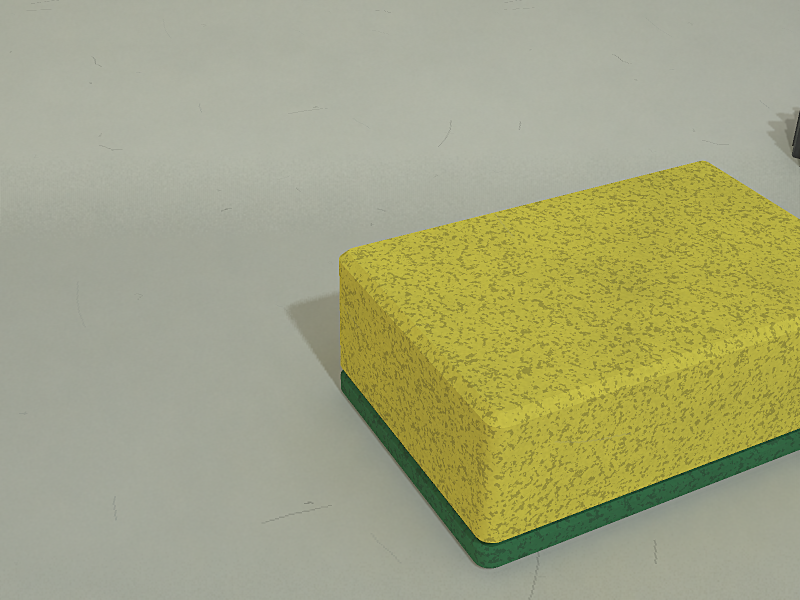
Please report the distance between the lens and the sponge seen at 578,354. Reply in plain English.
Answer: It's 9.1 in away.
What's the camera depth reading for the spot at 755,99? Reply in plain English.
Answer: I'd say 17.0 in.
Please verify whether the lens is less than 10 in from the spot at 784,195. Reply YES or NO.
Answer: NO.
Need the camera-distance difference: the spot at 31,56 minus the spot at 758,444. Reply in plain English.
Answer: 7.7 in more distance.
Of the spot at 627,321 and the spot at 312,398, which has the smaller depth? Reply in plain English.
Answer: Looks like the spot at 627,321.
